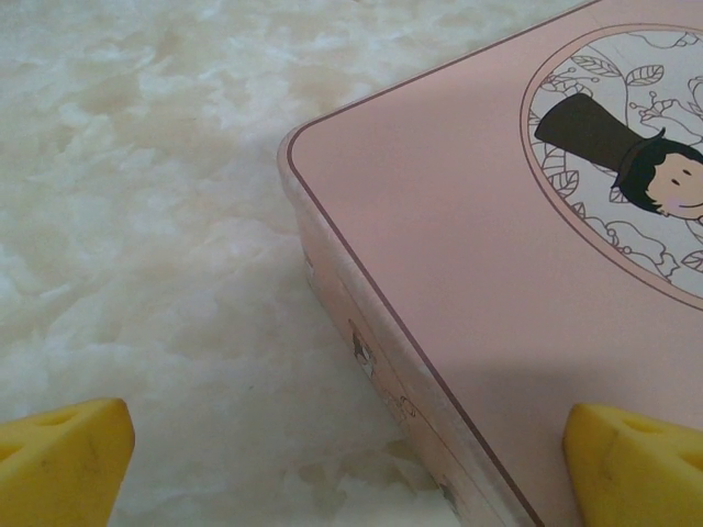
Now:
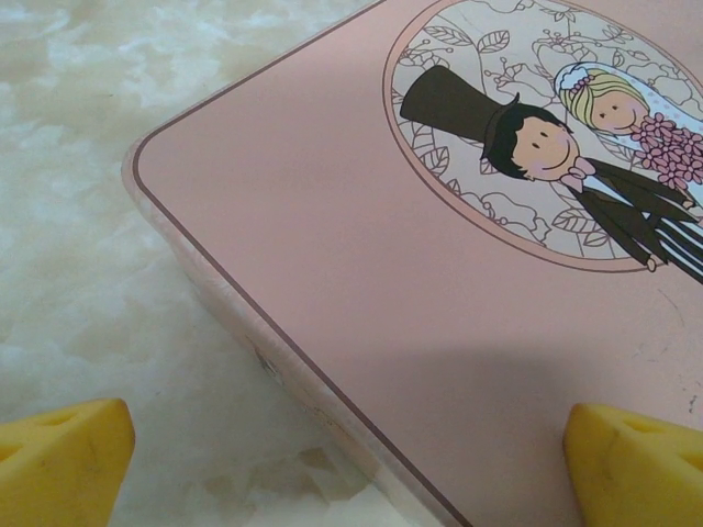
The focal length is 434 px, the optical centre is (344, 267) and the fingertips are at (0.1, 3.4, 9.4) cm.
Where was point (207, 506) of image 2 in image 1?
[302, 493]
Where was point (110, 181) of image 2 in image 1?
[198, 196]
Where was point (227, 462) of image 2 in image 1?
[319, 452]
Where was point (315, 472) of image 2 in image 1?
[401, 463]
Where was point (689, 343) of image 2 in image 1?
out of view
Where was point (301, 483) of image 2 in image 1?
[388, 473]
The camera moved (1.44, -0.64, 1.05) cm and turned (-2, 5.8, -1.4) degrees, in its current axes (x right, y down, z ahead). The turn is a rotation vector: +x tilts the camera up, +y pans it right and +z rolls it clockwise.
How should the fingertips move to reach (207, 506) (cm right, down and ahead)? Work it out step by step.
Match in image 1: (302, 493)
Lens distortion: small
Corrected for the turn = (302, 493) rotated by (2, -5.8, 1.4) degrees = (253, 476)
Shift in x = 253 − 207 = 46 px
Pixels from centre = 253 − 344 = -91 px
Depth = (focal length × move right − pixels from centre × move ahead) / shift = (434 × 1.44 − (-91) × 1.05) / 46 = (624.96 − (-95.55)) / 46 = 720.51 / 46 = 15.7 cm
Right of the camera ≈ -5.0 cm
Down from the camera ≈ 8.8 cm
Offset = (right, down, depth) − fingertips = (-5.0, 8.8, 15.7) − (0.1, 3.4, 9.4) = (-5.1, 5.4, 6.3) cm
Would the fingertips close on that exact spot? no
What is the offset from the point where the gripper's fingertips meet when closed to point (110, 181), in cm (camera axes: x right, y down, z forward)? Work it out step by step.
Match in image 1: (198, 196)
Lens distortion: small
Corrected for the turn = (198, 196) rotated by (2, -5.8, 1.4) degrees = (148, 173)
Shift in x = 148 − 110 = 38 px
Pixels from centre = 148 − 344 = -196 px
Depth = (focal length × move right − pixels from centre × move ahead) / shift = (434 × 1.44 − (-196) × 1.05) / 38 = (624.96 − (-205.8)) / 38 = 830.76 / 38 = 21.9 cm
Right of the camera = (x − centre x) × depth / focal length = (110 − 344) × 21.9 / 434 = -11.8 cm
Down from the camera = (y − centre y) × depth / focal length = (181 − 267) × 21.9 / 434 = -4.3 cm
Offset = (right, down, depth) − fingertips = (-11.8, -4.3, 21.9) − (0.1, 3.4, 9.4) = (-11.9, -7.7, 12.5) cm
Would the fingertips close on that exact spot? no
